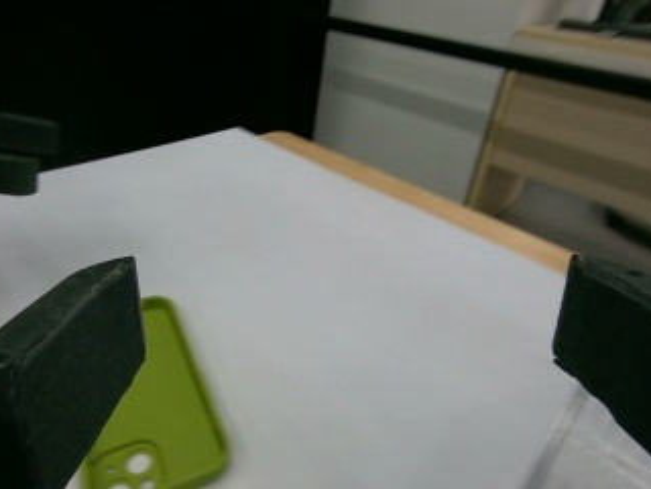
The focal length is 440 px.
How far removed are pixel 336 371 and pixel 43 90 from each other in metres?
1.299

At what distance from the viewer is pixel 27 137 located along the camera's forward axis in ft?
1.056

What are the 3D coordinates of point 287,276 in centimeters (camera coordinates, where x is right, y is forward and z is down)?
(-3.4, 39.6, 2.8)

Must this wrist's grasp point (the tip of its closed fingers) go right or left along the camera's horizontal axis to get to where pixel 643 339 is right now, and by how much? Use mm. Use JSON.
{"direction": "right", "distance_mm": 46}

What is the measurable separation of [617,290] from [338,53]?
1.842 meters

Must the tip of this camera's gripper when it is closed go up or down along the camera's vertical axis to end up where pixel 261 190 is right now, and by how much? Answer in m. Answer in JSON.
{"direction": "up", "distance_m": 0.072}

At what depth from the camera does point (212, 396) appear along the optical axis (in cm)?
28.1

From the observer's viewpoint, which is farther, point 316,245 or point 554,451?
point 316,245

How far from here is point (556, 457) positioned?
0.890 ft

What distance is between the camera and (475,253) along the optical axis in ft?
1.523

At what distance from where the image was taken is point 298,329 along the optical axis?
34.1 centimetres

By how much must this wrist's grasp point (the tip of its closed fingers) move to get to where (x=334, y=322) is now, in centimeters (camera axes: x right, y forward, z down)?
(0.2, 23.9, 5.6)

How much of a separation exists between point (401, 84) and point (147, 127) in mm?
919

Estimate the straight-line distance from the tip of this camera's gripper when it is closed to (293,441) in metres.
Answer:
0.187

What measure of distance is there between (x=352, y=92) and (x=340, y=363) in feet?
5.303

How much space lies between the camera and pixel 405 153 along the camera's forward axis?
172.0 centimetres

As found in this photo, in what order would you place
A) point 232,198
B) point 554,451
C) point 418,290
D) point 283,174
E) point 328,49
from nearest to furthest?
point 554,451 → point 418,290 → point 232,198 → point 283,174 → point 328,49

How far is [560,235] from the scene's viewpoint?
5.948 ft

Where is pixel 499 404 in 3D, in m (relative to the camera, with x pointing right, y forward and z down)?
(0.117, 0.302, 0.108)

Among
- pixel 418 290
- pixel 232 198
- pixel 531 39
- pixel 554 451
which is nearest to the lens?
pixel 554 451

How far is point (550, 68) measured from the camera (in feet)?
3.403

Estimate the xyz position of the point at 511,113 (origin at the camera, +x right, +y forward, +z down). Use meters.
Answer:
(0.598, 1.437, -0.422)

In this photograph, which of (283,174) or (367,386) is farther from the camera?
(283,174)

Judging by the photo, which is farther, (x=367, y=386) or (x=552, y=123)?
(x=552, y=123)

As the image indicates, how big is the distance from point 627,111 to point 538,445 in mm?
1272

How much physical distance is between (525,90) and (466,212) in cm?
100.7

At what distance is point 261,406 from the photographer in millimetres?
279
